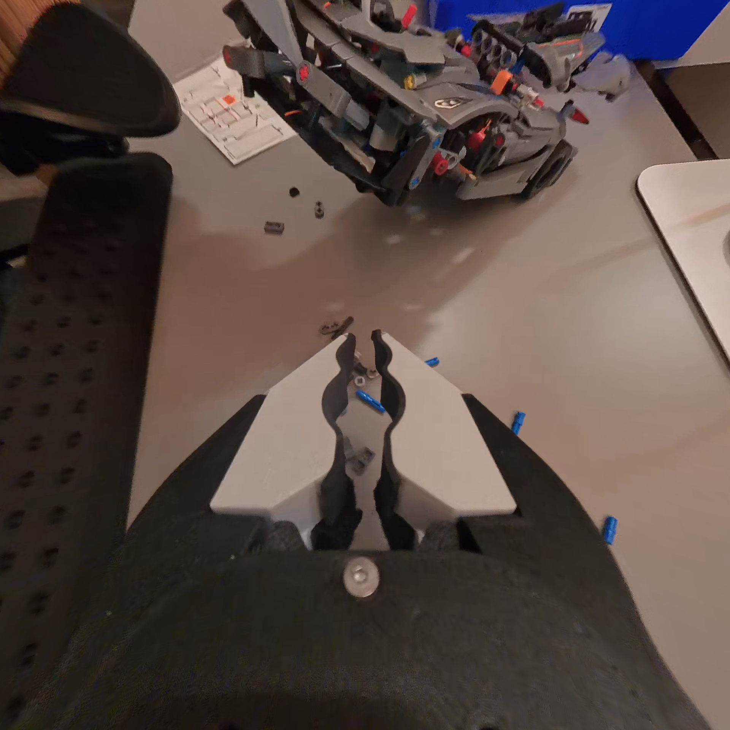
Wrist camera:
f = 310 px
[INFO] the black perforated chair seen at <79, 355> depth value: 21.1cm
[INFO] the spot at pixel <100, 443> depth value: 19.5cm
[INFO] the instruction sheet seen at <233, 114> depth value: 32.3cm
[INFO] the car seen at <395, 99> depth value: 11.6cm
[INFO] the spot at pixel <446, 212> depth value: 27.5cm
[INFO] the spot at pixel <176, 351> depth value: 23.4cm
